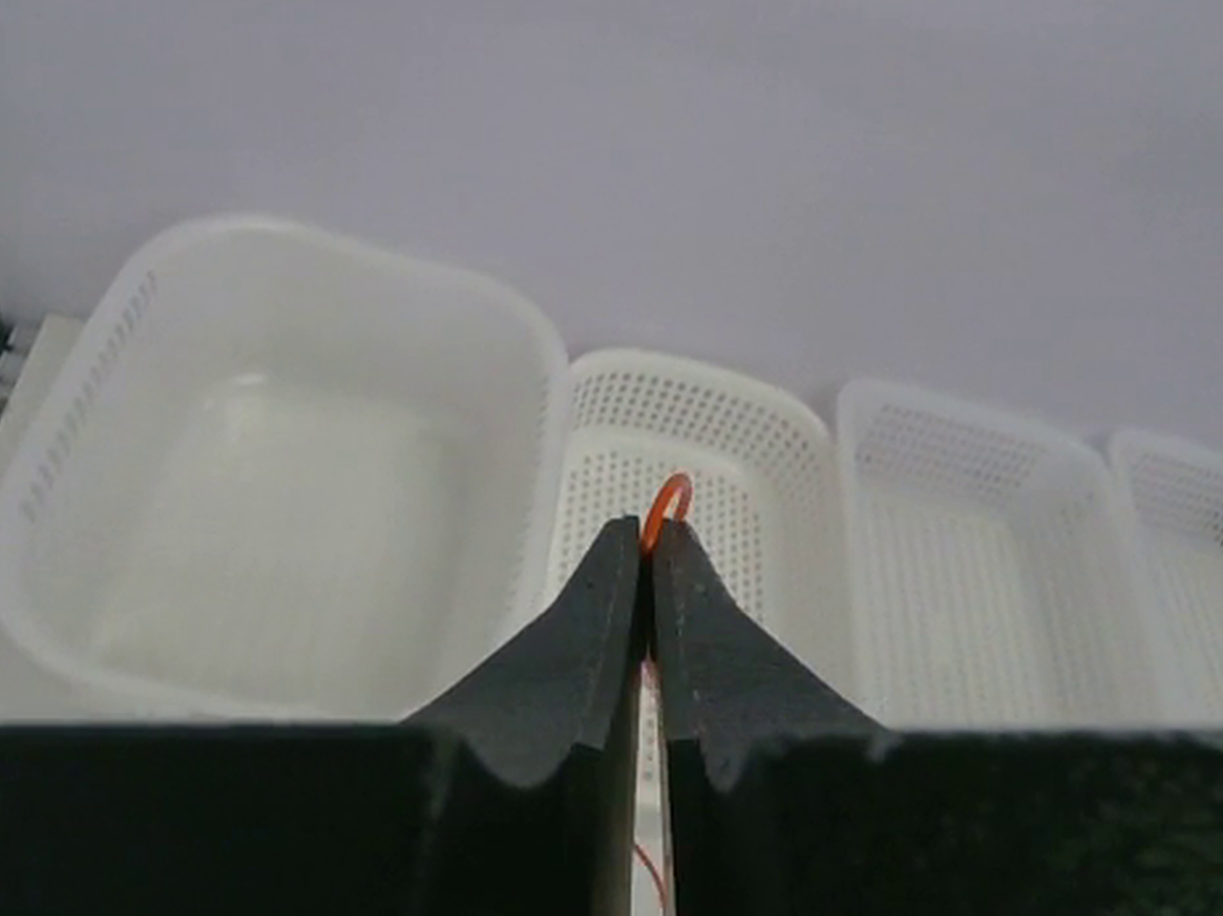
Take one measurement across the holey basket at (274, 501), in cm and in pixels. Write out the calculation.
Physical size ≈ 29.6 cm
Edges: (38, 415), (542, 557)
Size in pixels = sqrt((542 - 38)^2 + (557 - 415)^2) = 524 px
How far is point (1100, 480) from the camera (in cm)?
89.2
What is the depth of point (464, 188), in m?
0.713
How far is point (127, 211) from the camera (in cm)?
72.4
